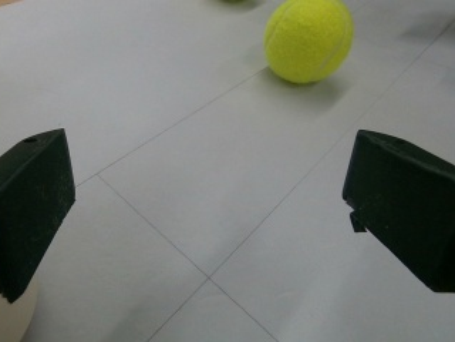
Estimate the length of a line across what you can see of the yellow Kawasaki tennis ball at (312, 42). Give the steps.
Actual size ≈ 6.1 cm
Opposite edges: (265, 42), (350, 42)
Apparent size = 350 - 265 = 85 px
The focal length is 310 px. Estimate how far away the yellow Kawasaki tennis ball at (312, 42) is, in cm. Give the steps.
Depth = focal length * actual size / apparent size = 310 * 6.1 / 85 = 22.2 cm
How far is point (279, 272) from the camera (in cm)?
14.3
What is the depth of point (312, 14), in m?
0.21
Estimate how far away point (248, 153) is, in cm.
19.8
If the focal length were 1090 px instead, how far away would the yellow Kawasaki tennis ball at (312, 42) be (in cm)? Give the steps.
Depth = focal length * actual size / apparent size = 1090 * 6.1 / 85 = 78.2 cm
